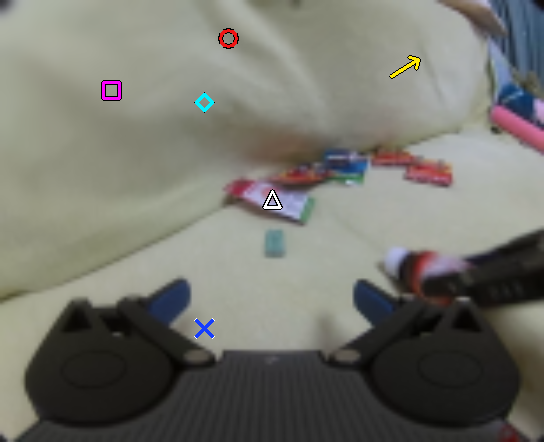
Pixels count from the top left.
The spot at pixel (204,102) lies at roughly 11 inches from the camera.
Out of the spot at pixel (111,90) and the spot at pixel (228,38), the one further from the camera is the spot at pixel (228,38).
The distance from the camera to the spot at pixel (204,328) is 8 inches.
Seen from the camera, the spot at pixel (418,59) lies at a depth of 16 inches.
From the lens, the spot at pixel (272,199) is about 14 inches away.
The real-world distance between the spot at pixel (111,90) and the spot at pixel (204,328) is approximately 11 inches.
